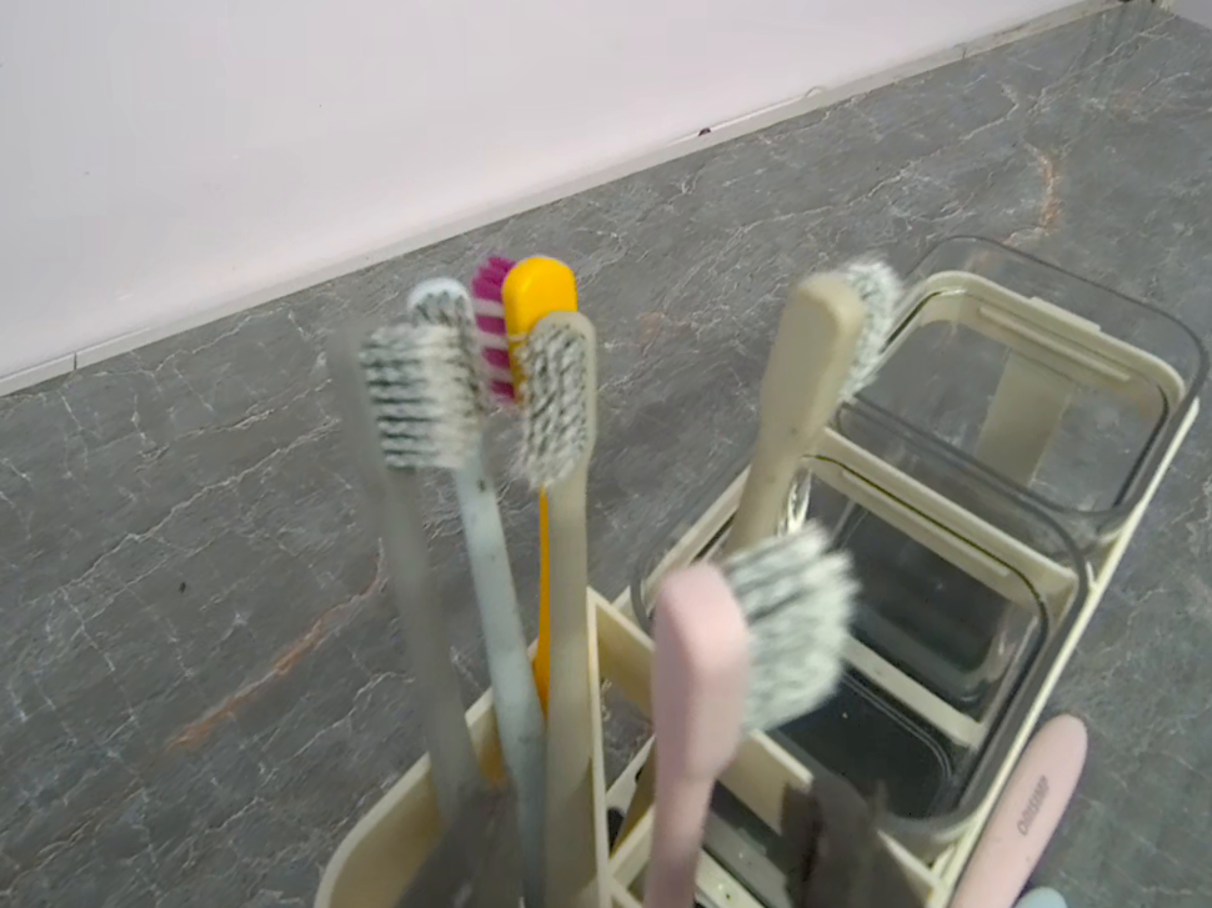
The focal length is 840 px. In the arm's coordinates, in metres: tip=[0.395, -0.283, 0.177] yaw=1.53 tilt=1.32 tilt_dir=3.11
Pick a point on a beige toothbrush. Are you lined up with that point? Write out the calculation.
Beige toothbrush: pixel (570, 721)
Going straight down, the gripper lands at: (639, 833)
Error right in the picture ≈ -0.012 m
Error up in the picture ≈ 0.032 m
Picture right, in the arm's axes = (cos(yaw), sin(yaw)) = (cos(1.53), sin(1.53)) = (0.041, 0.999)
Picture up, in the arm's axes = (-sin(yaw), cos(yaw)) = (-0.999, 0.041)
Move = error right × picture right + error up × picture up = -0.012 × (0.041, 0.999) + 0.032 × (-0.999, 0.041) = (-0.032, -0.011) m
New position = tip + move = (0.395, -0.283) + (-0.032, -0.011) = (0.363, -0.294) m
Distance to move = √((-0.032)² + (-0.011)²) = 0.034 m
Lined up (within 0.02 m)? 0.034 ≥ 0.02, so no
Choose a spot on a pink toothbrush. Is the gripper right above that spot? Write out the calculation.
Pink toothbrush: pixel (692, 658)
Going straight down, the gripper lands at: (639, 833)
Error right in the picture ≈ 0.006 m
Error up in the picture ≈ 0.000 m
Picture right, in the arm's axes = (cos(yaw), sin(yaw)) = (cos(1.53), sin(1.53)) = (0.041, 0.999)
Picture up, in the arm's axes = (-sin(yaw), cos(yaw)) = (-0.999, 0.041)
Move = error right × picture right + error up × picture up = 0.006 × (0.041, 0.999) + 0.000 × (-0.999, 0.041) = (0.000, 0.006) m
New position = tip + move = (0.395, -0.283) + (0.000, 0.006) = (0.395, -0.277) m
Distance to move = √(0.000² + 0.006²) = 0.006 m
Lined up (within 0.02 m)? 0.006 < 0.02, so yes
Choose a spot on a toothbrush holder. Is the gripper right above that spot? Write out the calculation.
Toothbrush holder: pixel (354, 894)
Going straight down, the gripper lands at: (639, 833)
Error right in the picture ≈ -0.047 m
Error up in the picture ≈ 0.011 m (measured parallel to the ground, though from here the point appears below the landing spot)
Picture right, in the arm's axes = (cos(yaw), sin(yaw)) = (cos(1.53), sin(1.53)) = (0.041, 0.999)
Picture up, in the arm's axes = (-sin(yaw), cos(yaw)) = (-0.999, 0.041)
Move = error right × picture right + error up × picture up = -0.047 × (0.041, 0.999) + 0.011 × (-0.999, 0.041) = (-0.013, -0.047) m
New position = tip + move = (0.395, -0.283) + (-0.013, -0.047) = (0.382, -0.330) m
Distance to move = √((-0.013)² + (-0.047)²) = 0.049 m
Lined up (within 0.02 m)? 0.049 ≥ 0.02, so no
